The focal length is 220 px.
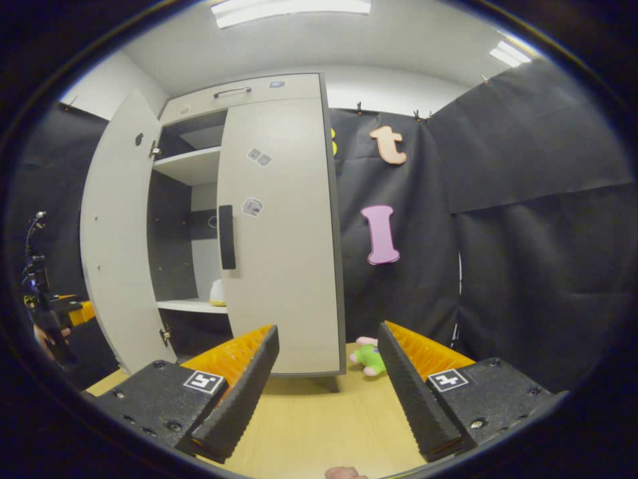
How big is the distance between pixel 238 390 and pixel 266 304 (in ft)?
1.237

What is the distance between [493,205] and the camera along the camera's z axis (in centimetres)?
72.2

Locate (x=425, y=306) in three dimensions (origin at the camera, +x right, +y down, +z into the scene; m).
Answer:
(0.585, 0.414, 1.011)

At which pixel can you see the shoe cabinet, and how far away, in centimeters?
[241,93], 45.1 centimeters

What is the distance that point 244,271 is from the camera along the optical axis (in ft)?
1.385

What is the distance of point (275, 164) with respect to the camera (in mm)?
434

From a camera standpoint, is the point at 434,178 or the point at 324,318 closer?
the point at 324,318

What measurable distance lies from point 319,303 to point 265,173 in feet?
1.102

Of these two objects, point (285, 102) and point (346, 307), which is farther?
point (346, 307)

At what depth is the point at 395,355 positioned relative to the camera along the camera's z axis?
4.00 inches

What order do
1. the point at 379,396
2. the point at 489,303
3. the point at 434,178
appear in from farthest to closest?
1. the point at 434,178
2. the point at 489,303
3. the point at 379,396

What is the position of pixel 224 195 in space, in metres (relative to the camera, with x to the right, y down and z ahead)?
(-0.205, -0.108, 0.421)

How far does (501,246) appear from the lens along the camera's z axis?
697 millimetres

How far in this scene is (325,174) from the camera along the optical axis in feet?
1.455

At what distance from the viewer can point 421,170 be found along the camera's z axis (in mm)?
1072

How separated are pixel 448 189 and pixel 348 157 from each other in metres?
0.608

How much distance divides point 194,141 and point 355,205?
0.828 m

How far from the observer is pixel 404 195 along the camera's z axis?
1.053 m
